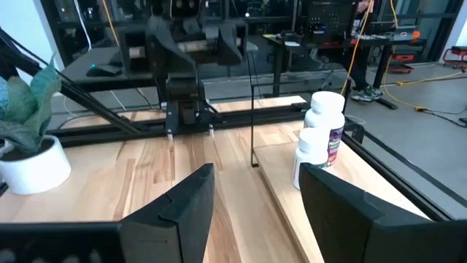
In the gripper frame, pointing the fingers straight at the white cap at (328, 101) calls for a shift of 5.3 in right and 1.2 in down.
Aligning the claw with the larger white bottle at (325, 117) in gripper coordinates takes 5.0 in right and 2.1 in down.
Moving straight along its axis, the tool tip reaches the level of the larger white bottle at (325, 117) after 10.4 in.
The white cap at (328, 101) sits 14.8 in from the camera.
